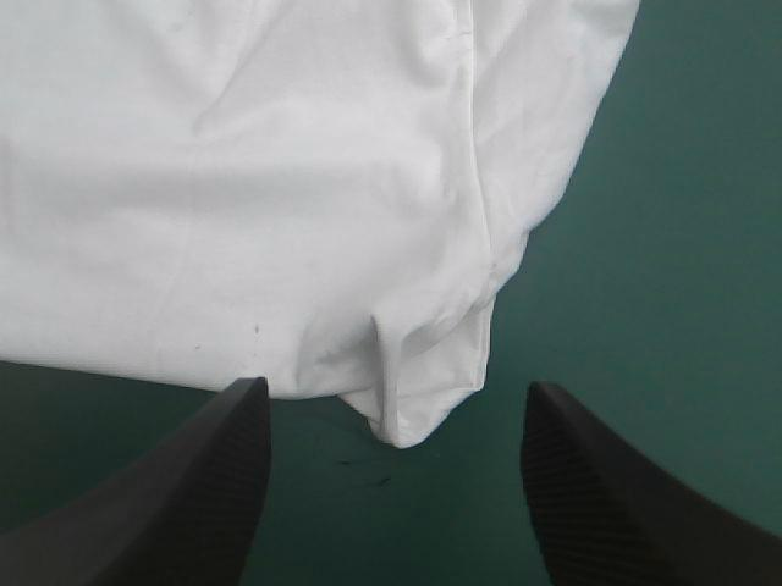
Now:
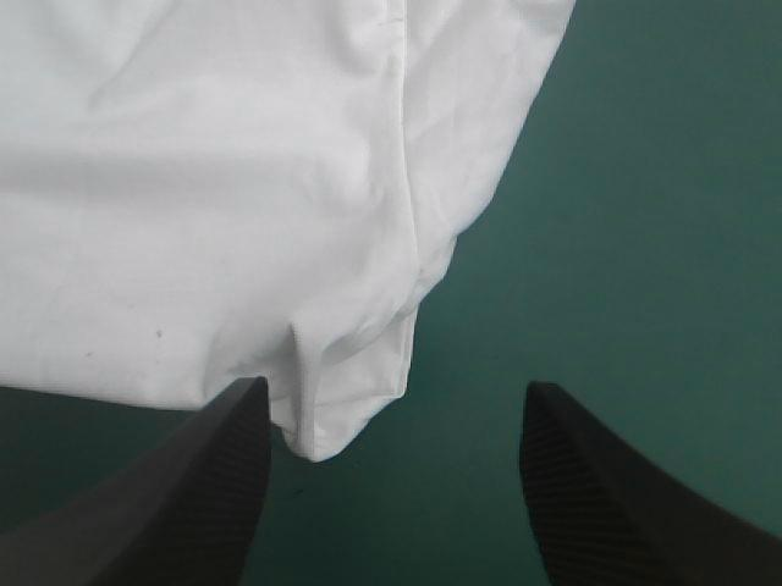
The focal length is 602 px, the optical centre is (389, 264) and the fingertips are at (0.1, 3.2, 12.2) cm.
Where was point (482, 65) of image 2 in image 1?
[549, 68]
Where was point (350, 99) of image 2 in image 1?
[422, 109]
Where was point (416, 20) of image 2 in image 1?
[483, 31]
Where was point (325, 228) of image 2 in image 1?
[402, 228]
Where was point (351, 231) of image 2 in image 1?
[426, 230]
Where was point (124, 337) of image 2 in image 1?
[226, 332]
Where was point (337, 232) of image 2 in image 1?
[414, 231]
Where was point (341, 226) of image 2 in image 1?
[417, 225]
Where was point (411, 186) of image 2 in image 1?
[482, 185]
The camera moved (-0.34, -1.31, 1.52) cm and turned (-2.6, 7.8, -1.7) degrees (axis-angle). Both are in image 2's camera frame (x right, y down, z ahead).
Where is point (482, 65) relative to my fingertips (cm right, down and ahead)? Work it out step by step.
Same point in image 1: (549, 68)
Lens distortion: small
Corrected for the turn = (549, 68) rotated by (2.6, -7.8, 1.7) degrees = (472, 47)
Disparity in y = 47 − 65 = -18 px
Pixels from centre = 47 − 264 = -217 px
Depth = (focal length × move down − pixels from centre × move ahead) / disparity = (602 × (-1.31) − (-217) × 1.52) / (-18) = (-788.62 − (-329.84)) / (-18) = -458.78 / (-18) = 25.5 cm
Right of the camera = (x − centre x) × depth / focal length = (482 − 389) × 25.5 / 602 = 3.9 cm
Down from the camera = (y − centre y) × depth / focal length = (65 − 264) × 25.5 / 602 = -8.4 cm
Offset = (right, down, depth) − fingertips = (3.9, -8.4, 25.5) − (0.1, 3.2, 12.2) = (3.8, -11.6, 13.3) cm
Is that point where the fingertips would close? no
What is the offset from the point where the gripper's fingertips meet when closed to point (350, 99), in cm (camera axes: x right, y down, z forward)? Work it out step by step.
Same point in image 1: (422, 109)
Lens distortion: small
Corrected for the turn = (422, 109) rotated by (2.6, -7.8, 1.7) degrees = (345, 79)
Disparity in y = 79 − 99 = -20 px
Pixels from centre = 79 − 264 = -185 px
Depth = (focal length × move down − pixels from centre × move ahead) / disparity = (602 × (-1.31) − (-185) × 1.52) / (-20) = (-788.62 − (-281.2)) / (-20) = -507.42 / (-20) = 25.4 cm
Right of the camera = (x − centre x) × depth / focal length = (350 − 389) × 25.4 / 602 = -1.6 cm
Down from the camera = (y − centre y) × depth / focal length = (99 − 264) × 25.4 / 602 = -7.0 cm
Offset = (right, down, depth) − fingertips = (-1.6, -7.0, 25.4) − (0.1, 3.2, 12.2) = (-1.7, -10.2, 13.2) cm
Is that point where the fingertips would close? no
